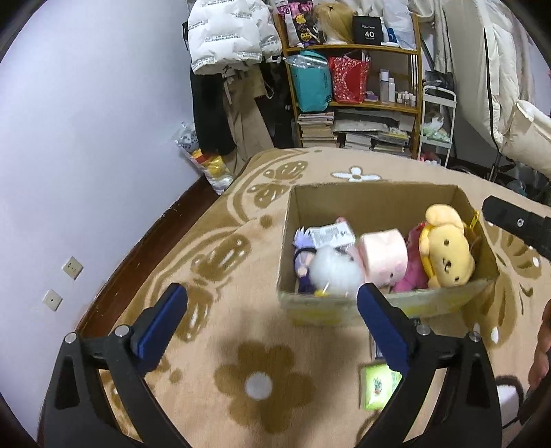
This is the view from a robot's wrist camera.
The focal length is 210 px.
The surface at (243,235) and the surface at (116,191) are 0.857 m apart.
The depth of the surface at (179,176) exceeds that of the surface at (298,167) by 0.634 m.
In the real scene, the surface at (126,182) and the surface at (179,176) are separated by 0.359 m, point to point.
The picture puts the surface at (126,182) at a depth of 0.858 m.
